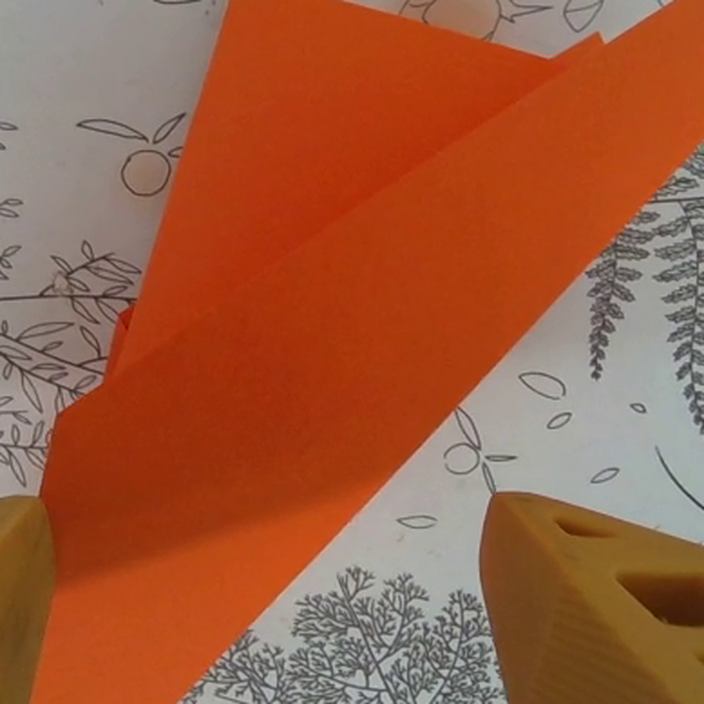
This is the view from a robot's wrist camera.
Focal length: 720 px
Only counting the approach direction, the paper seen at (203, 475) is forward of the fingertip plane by 1.0 centimeters.
